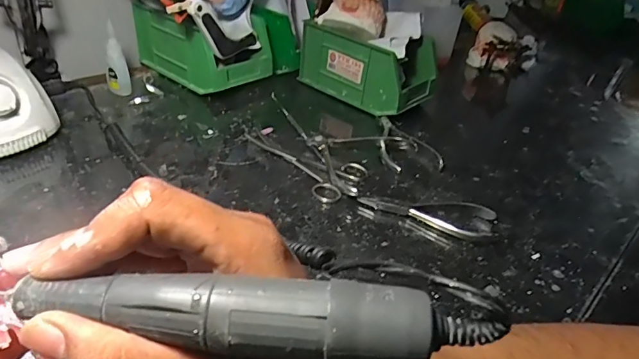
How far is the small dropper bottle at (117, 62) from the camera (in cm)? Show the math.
Edges: (108, 19), (124, 96)
True span ~ 9.4 cm
Span in pixels = sqrt((124 - 108)**2 + (96 - 19)**2) = 79 px
Focal length ~ 450 px
Depth = focal length * true span / span in pixels = 450 * 9.4 / 79 = 53.5 cm
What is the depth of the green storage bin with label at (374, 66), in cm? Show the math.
Edges: (300, 58), (436, 78)
True span ~ 19.2 cm
Span in pixels = sqrt((436 - 300)**2 + (78 - 58)**2) = 137 px
Depth = focal length * true span / span in pixels = 450 * 19.2 / 137 = 63.1 cm
